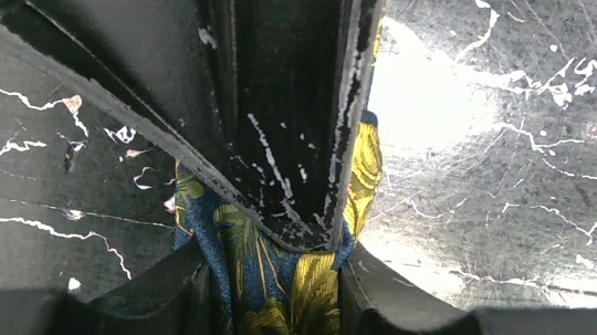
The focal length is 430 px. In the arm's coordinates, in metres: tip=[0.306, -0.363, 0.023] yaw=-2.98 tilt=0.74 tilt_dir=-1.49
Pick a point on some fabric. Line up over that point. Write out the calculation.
Fabric: at (276, 295)
Where the gripper would land: (281, 225)
Offset right in the picture ~ -0.004 m
Offset up in the picture ~ -0.004 m
Picture right, in the arm's axes = (cos(yaw), sin(yaw)) = (cos(-2.98), sin(-2.98)) = (-0.987, -0.161)
Picture up, in the arm's axes = (-sin(yaw), cos(yaw)) = (0.161, -0.987)
Move = offset right * picture right + offset up * picture up = -0.004 * (-0.987, -0.161) + (-0.004) * (0.161, -0.987) = (0.003, 0.005) m
Target = tip + move = (0.306, -0.363) + (0.003, 0.005) = (0.309, -0.358) m
Length of the move = sqrt(0.003**2 + 0.005**2) = 0.006 m
Already lined up (within 0.02 m)? 0.006 < 0.02, so yes
